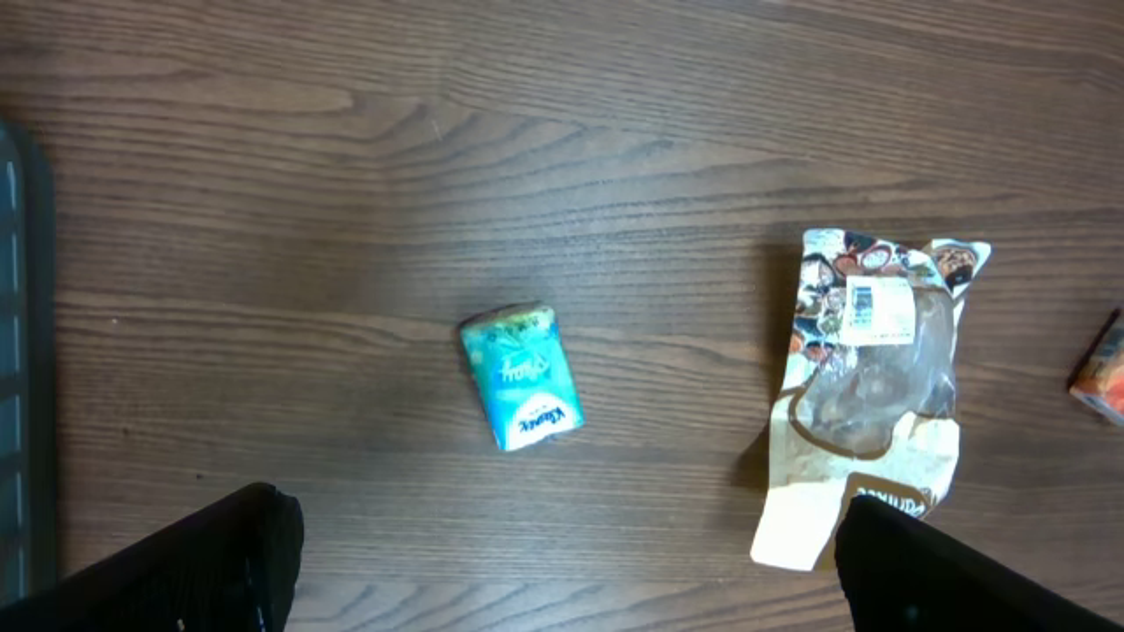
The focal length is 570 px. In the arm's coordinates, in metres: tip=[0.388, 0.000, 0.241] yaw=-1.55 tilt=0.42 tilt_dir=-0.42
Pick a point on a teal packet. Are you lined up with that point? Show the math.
Teal packet: at (513, 344)
Where the gripper would land: (487, 350)
Error right in the image ≈ 0.014 m
Error up in the image ≈ 0.004 m
Image right, in the arm's axes = (cos(yaw), sin(yaw)) = (cos(-1.55), sin(-1.55)) = (0.021, -1.000)
Image up, in the arm's axes = (-sin(yaw), cos(yaw)) = (1.000, 0.021)
Move = error right × image right + error up × image up = 0.014 × (0.021, -1.000) + 0.004 × (1.000, 0.021) = (0.004, -0.014) m
New position = tip + move = (0.388, 0.000) + (0.004, -0.014) = (0.392, -0.014) m
Distance to move = √(0.004² + (-0.014)²) = 0.015 m
Lined up (within 0.02 m)? 0.015 < 0.02, so yes
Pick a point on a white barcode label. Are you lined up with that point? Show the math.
White barcode label: at (880, 309)
Where the gripper would land: (487, 350)
Error right in the image ≈ 0.219 m
Error up in the image ≈ 0.023 m
Image right, in the arm's axes = (cos(yaw), sin(yaw)) = (cos(-1.55), sin(-1.55)) = (0.021, -1.000)
Image up, in the arm's axes = (-sin(yaw), cos(yaw)) = (1.000, 0.021)
Move = error right × image right + error up × image up = 0.219 × (0.021, -1.000) + 0.023 × (1.000, 0.021) = (0.028, -0.219) m
New position = tip + move = (0.388, 0.000) + (0.028, -0.219) = (0.416, -0.219) m
Distance to move = √(0.028² + (-0.219)²) = 0.221 m
Lined up (within 0.02 m)? 0.221 ≥ 0.02, so no
